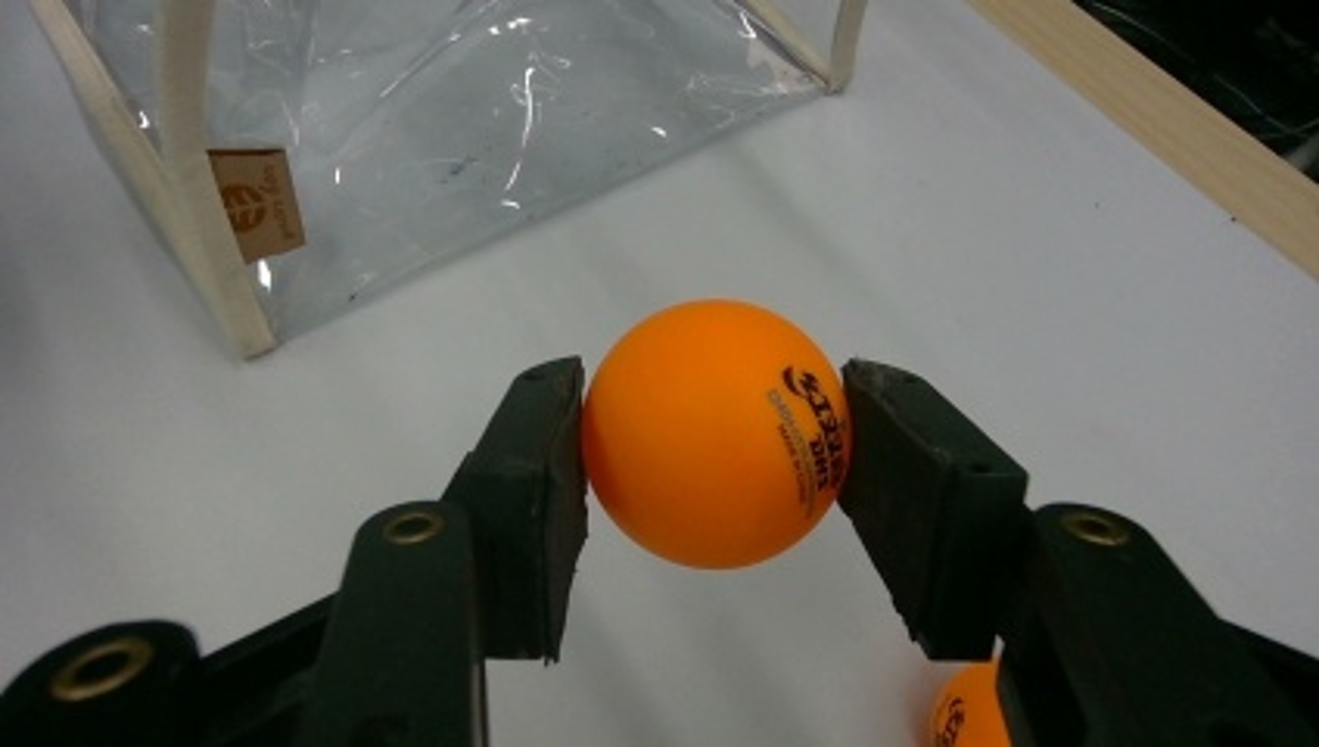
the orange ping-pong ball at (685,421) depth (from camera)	7.3 cm
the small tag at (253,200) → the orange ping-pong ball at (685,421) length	15.9 cm
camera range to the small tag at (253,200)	17.7 cm
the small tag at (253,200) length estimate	2.9 cm
